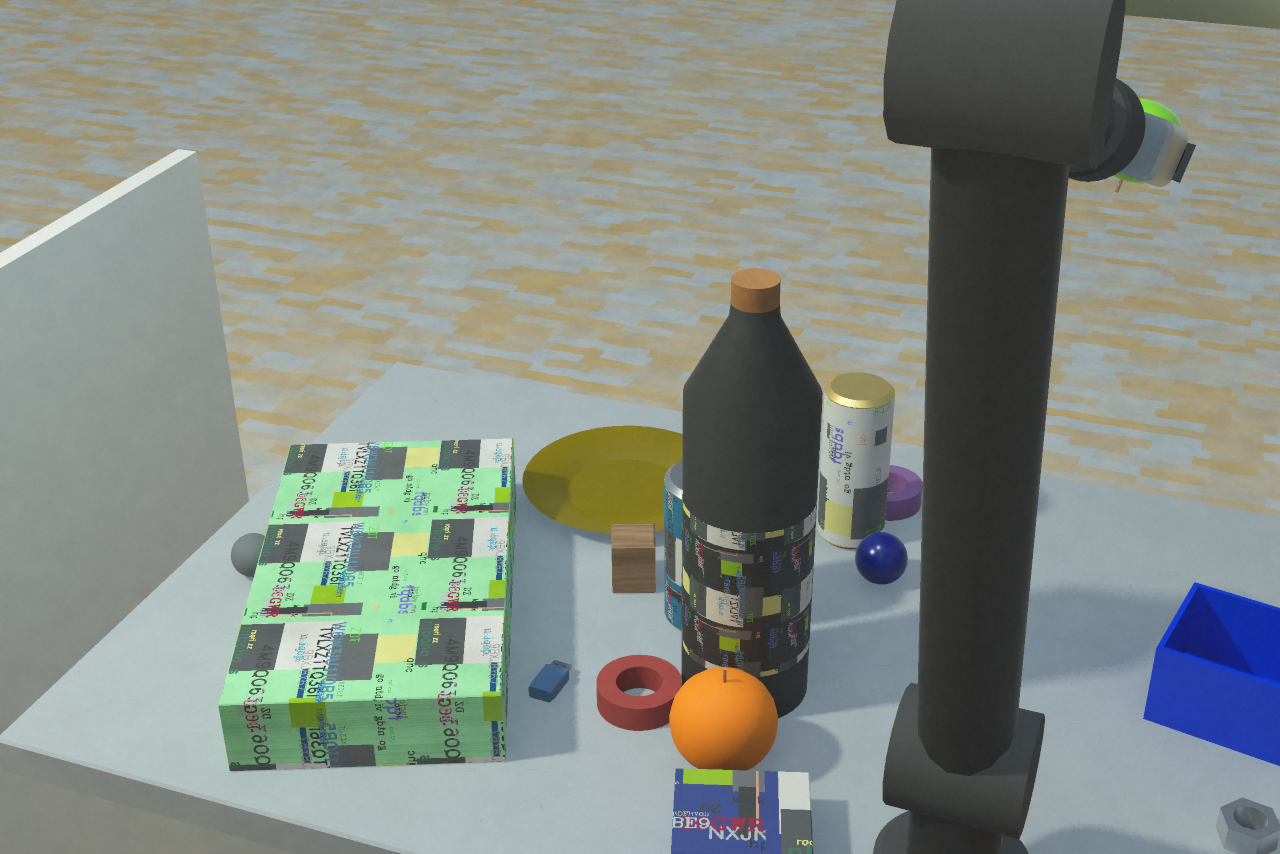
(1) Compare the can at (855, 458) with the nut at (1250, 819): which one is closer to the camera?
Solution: nut
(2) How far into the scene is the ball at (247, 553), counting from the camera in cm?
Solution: 125.1
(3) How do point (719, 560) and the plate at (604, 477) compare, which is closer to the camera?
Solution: point (719, 560)
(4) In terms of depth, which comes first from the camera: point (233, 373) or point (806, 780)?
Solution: point (806, 780)
